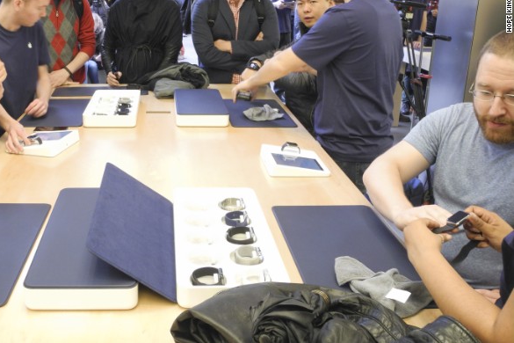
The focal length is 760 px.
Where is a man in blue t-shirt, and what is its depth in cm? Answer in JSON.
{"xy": [16, 53], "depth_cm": 323.3}
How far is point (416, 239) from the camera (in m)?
1.938
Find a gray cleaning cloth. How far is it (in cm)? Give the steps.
Location: (382, 286)
Edge pixels: (336, 266), (427, 304)
Size in pixels = √((427 - 336)² + (304 - 266)²) = 99 px
Actual size ≈ 24.3 cm
Distance = focal length × actual size / size in pixels = 760 × 24.3 / 99 = 186.5 cm
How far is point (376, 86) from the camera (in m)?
2.928
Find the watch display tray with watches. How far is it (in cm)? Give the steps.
Location: (221, 243)
Edge pixels: (206, 187), (232, 287)
Size in pixels = √((232 - 206)² + (287 - 187)²) = 103 px
Actual size ≈ 27.1 cm
Distance = focal length × actual size / size in pixels = 760 × 27.1 / 103 = 200.0 cm
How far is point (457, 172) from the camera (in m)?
2.263
